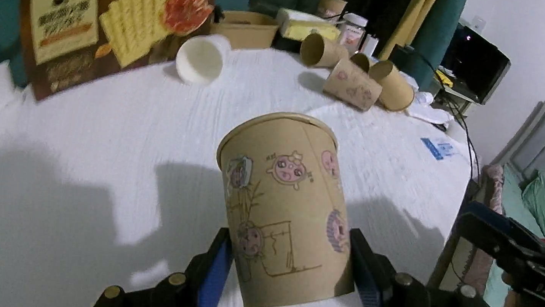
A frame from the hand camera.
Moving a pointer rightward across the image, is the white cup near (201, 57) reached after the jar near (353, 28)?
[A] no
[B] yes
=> [A] no
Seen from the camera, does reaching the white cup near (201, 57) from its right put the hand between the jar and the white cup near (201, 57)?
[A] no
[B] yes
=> [B] yes
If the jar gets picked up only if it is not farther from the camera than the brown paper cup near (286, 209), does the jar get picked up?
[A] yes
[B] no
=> [B] no
